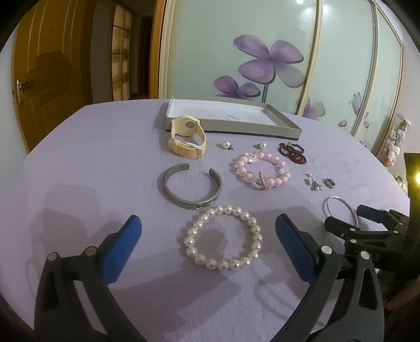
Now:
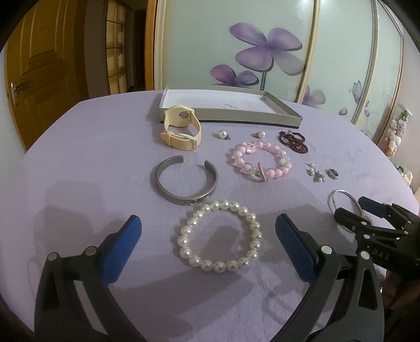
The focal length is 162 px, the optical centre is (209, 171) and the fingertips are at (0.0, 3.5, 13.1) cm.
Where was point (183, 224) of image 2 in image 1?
[189, 226]
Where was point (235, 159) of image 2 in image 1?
[238, 168]
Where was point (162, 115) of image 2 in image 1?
[168, 124]
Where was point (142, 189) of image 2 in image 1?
[150, 194]
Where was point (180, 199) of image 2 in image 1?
[187, 203]
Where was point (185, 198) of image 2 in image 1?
[192, 202]
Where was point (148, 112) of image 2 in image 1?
[154, 120]
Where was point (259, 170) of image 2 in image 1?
[260, 179]
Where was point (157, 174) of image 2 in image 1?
[164, 180]
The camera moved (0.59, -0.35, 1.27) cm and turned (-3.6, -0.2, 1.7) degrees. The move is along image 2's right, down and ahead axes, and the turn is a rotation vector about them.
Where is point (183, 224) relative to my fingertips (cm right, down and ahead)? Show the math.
Match in image 1: (189, 226)
Lens distortion: small
With the camera's turn undone = (189, 226) rotated by (3.6, 0.2, -1.7) degrees = (191, 215)
Shift in y = 215 - 224 = -9 px, too small to triangulate
Depth: about 13.4 cm
Right of the camera: about -2.3 cm
Down from the camera: about 4.6 cm
Offset = (right, down, depth) - fingertips = (-2.3, 4.6, 13.4) - (0.0, 3.5, 13.1) = (-2.3, 1.1, 0.3) cm
Is that point where the fingertips would close? maybe
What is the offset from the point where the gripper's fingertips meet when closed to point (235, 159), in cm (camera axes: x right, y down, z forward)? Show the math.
Match in image 1: (238, 168)
Lens distortion: small
With the camera's turn undone = (238, 168) rotated by (3.6, 0.2, -1.7) degrees = (238, 157)
Shift in x = 238 - 235 = 3 px, too small to triangulate
Depth: about 19.7 cm
Right of the camera = (x - centre x) * depth / focal length = (235 - 209) * 19.7 / 162 = 3.2 cm
Down from the camera = (y - centre y) * depth / focal length = (159 - 171) * 19.7 / 162 = -1.5 cm
Offset = (right, down, depth) - fingertips = (3.2, -1.5, 19.7) - (0.0, 3.5, 13.1) = (3.2, -5.0, 6.6) cm
Is that point where the fingertips would close? no
